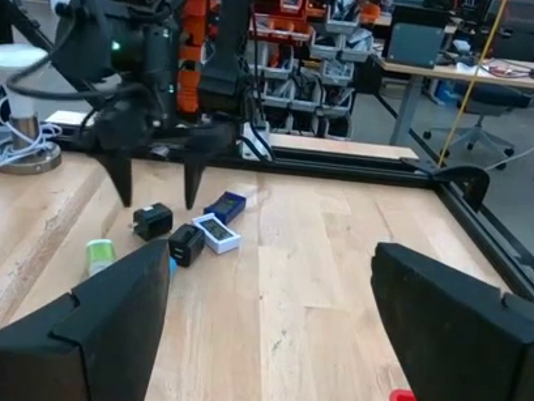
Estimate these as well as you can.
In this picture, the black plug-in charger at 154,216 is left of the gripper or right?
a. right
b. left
b.
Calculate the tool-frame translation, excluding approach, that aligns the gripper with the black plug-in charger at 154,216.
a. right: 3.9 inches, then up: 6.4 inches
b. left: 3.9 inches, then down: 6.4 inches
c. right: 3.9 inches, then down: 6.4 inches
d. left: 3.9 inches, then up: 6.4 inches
b.
